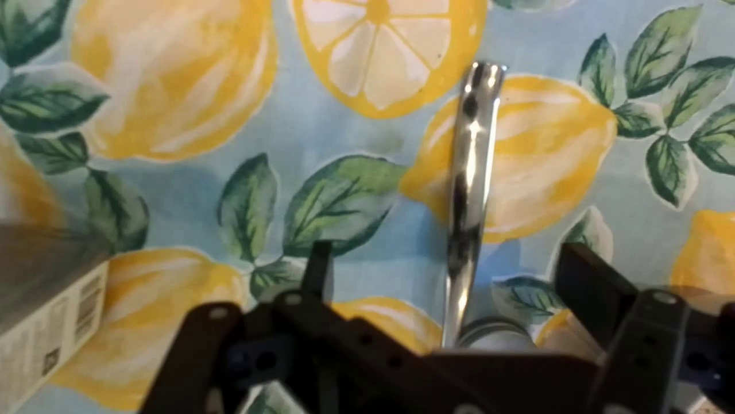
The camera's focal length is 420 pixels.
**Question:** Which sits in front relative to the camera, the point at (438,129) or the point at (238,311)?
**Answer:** the point at (238,311)

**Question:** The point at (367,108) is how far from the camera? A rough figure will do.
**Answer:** ~16 centimetres

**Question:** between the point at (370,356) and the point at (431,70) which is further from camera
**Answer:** the point at (431,70)

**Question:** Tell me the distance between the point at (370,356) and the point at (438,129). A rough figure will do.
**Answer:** ~11 centimetres

